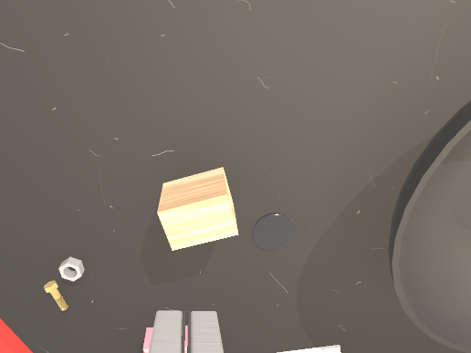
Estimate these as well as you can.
**From the fingertips, how far forward (along the gripper axis) is the block at (197, 209)?**
56 millimetres

**Which way must you shift to be aligned with the bolt at (56, 294): left or right?**
left

**fingertips to the bolt at (56, 294), forward component along the approach axis only?**
85 millimetres

**How far does the hand need to go straight ahead to be even with the nut at (69, 273)?**
88 millimetres

**How much do the fingers need to go left or right to get in line with the block at (197, 209)?**
5 millimetres to the right

